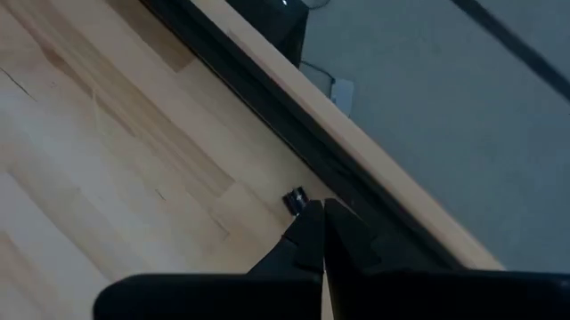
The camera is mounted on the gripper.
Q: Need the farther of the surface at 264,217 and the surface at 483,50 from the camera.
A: surface at 483,50
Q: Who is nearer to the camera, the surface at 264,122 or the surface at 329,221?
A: surface at 329,221
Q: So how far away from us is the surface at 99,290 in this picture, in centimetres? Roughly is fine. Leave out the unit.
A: 17
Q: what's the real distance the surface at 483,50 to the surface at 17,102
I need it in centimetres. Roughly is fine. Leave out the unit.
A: 95
